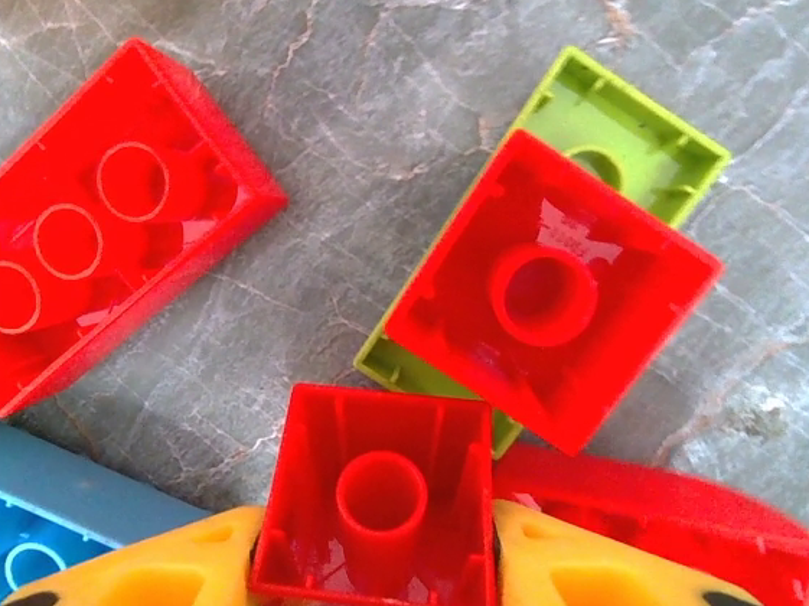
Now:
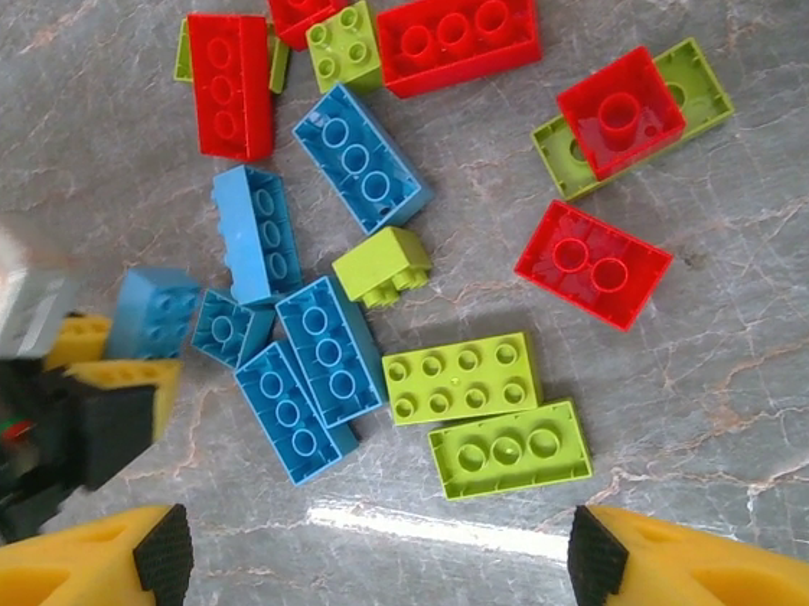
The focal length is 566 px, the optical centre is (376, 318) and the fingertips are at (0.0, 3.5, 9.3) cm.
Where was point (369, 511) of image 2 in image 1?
out of view
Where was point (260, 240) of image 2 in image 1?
out of view
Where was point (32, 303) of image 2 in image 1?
out of view
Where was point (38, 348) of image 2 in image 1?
out of view
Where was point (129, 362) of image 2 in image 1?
out of view
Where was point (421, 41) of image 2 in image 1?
[20, 292]
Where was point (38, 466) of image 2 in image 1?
out of view
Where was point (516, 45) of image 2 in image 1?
[225, 216]
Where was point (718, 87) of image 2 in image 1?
[675, 121]
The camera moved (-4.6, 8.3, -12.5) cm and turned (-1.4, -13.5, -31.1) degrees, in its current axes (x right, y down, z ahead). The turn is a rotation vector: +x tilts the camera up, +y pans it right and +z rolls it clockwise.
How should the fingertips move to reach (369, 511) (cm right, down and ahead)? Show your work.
In image 1: out of view, so can't triangulate
Estimated depth ~ 28.0 cm
Right of the camera = (x - centre x) * depth / focal length = (369 - 376) * 28.0 / 566 = -0.3 cm
Down from the camera = (y - centre y) * depth / focal length = (511 - 318) * 28.0 / 566 = 9.5 cm
Offset = (right, down, depth) - fingertips = (-0.3, 9.5, 28.0) - (0.0, 3.5, 9.3) = (-0.3, 6.0, 18.7) cm
Between the fingers? no
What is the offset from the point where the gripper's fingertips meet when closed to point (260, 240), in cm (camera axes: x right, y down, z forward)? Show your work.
In image 1: out of view, so can't triangulate
Estimated depth ~ 26.1 cm
Right of the camera = (x - centre x) * depth / focal length = (260 - 376) * 26.1 / 566 = -5.3 cm
Down from the camera = (y - centre y) * depth / focal length = (240 - 318) * 26.1 / 566 = -3.6 cm
Offset = (right, down, depth) - fingertips = (-5.3, -3.6, 26.1) - (0.0, 3.5, 9.3) = (-5.3, -7.1, 16.8) cm
Between the fingers? no
